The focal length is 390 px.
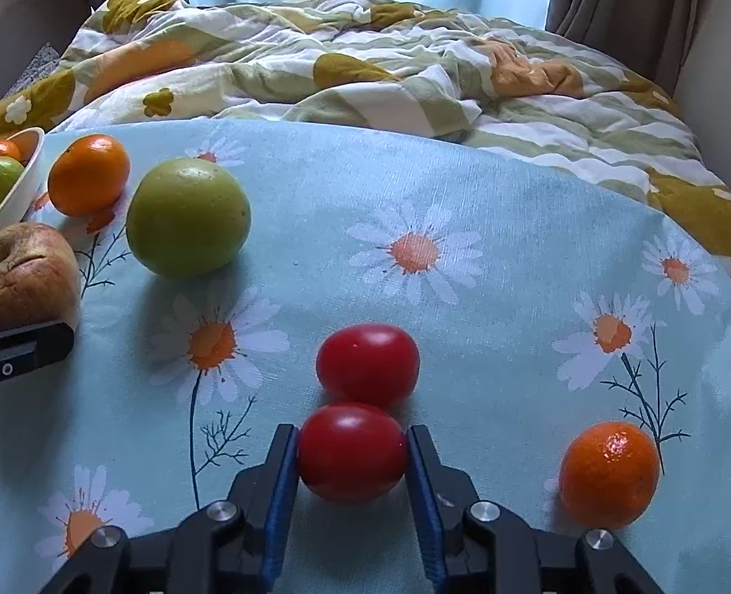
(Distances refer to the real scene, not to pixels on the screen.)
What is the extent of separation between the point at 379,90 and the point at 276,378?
0.420 meters

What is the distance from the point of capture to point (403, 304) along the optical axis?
161mm

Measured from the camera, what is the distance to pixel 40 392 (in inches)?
5.56

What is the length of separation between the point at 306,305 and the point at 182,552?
4.56 inches

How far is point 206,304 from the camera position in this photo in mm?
165

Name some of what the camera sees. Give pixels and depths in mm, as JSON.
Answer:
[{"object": "tabletop", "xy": [475, 210], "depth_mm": 191}]

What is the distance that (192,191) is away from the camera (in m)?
0.140

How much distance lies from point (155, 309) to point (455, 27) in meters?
0.939

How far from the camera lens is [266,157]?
22.1 cm

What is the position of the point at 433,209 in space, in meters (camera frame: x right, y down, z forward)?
(0.034, -0.044, 0.192)

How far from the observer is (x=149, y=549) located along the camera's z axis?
0.060 metres

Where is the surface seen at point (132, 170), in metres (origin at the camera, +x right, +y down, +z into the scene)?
(-0.161, -0.094, 0.228)

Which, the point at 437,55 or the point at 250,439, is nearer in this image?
the point at 250,439

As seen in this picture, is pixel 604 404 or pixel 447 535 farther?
pixel 604 404

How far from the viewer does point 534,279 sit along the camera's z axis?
167 mm

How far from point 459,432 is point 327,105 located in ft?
1.375

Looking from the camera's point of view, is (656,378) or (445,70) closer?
(656,378)

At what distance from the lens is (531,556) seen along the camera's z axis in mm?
57
